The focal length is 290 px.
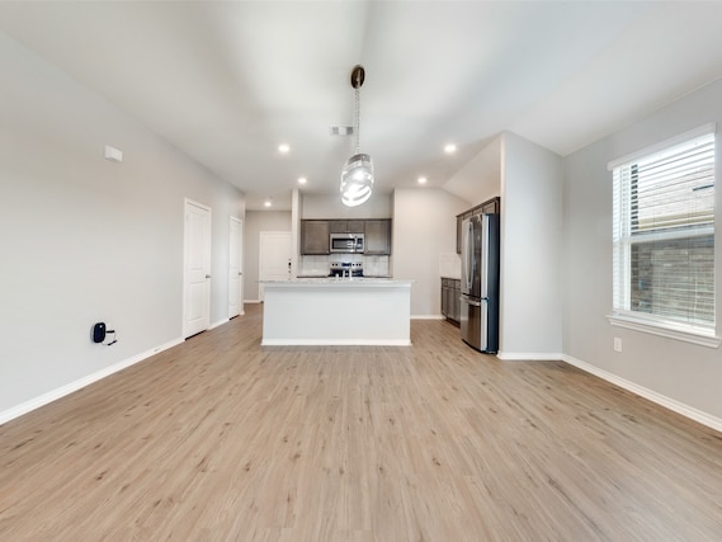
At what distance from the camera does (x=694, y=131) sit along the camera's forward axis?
216 centimetres

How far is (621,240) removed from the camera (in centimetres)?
284

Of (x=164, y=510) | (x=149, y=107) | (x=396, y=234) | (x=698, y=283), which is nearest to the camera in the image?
(x=164, y=510)

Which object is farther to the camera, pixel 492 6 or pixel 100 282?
pixel 100 282

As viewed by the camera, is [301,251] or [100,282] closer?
[100,282]

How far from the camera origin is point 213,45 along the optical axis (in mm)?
2221

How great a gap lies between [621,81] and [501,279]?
7.02 feet

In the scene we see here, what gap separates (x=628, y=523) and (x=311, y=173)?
17.7ft

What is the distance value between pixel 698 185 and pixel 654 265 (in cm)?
73

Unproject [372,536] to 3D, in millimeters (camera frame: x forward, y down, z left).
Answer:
(1230, 1137, -51)

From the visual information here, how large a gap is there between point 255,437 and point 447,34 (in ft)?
10.3

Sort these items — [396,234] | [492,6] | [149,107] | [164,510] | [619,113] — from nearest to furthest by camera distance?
1. [164,510]
2. [492,6]
3. [619,113]
4. [149,107]
5. [396,234]

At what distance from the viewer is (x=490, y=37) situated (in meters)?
2.09

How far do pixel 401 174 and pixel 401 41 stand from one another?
319 cm

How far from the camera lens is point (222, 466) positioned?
168 cm

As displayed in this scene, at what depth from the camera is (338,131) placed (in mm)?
3530

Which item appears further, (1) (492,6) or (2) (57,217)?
(2) (57,217)

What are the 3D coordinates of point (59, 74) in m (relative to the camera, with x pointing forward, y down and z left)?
(2.53, -1.68, 2.57)

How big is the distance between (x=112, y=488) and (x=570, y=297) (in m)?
4.35

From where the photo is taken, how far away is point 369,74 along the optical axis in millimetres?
2519

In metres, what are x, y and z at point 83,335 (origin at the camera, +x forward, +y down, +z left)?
(2.80, 0.61, 2.62)

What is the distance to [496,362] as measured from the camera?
3456 millimetres

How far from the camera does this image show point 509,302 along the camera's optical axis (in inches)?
140
